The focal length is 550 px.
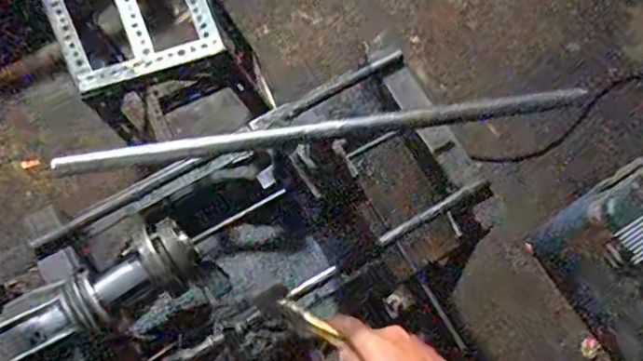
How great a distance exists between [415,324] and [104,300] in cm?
38.2

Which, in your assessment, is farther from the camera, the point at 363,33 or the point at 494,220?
the point at 363,33

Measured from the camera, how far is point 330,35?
146.3cm

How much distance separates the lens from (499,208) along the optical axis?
689 mm

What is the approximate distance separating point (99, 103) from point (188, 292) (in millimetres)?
431

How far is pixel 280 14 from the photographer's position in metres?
1.474

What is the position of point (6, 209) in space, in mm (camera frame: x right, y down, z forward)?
(-790, 74, 1372)

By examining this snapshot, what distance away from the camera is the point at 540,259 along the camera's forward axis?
0.680 meters

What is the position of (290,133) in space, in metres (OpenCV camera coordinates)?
(-0.028, -0.043, 0.496)

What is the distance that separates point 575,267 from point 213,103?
3.144 feet

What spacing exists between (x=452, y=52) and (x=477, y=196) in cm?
76.5

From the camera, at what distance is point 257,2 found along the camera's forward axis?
4.904ft

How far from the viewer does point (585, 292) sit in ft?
2.164

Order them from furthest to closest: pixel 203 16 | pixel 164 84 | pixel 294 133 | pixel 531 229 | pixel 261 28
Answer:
pixel 261 28, pixel 164 84, pixel 203 16, pixel 531 229, pixel 294 133

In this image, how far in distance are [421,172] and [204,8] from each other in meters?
0.498

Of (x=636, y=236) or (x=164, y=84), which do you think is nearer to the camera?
(x=636, y=236)

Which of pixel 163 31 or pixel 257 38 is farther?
pixel 257 38

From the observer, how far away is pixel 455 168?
27.50 inches

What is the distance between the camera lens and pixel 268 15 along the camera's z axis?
1.480m

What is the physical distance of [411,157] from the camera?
0.718 m

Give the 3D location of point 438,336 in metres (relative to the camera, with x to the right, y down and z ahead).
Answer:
(0.151, 0.202, 0.709)

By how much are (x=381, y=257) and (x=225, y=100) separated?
0.779m

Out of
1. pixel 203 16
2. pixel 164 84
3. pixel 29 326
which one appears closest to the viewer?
pixel 29 326
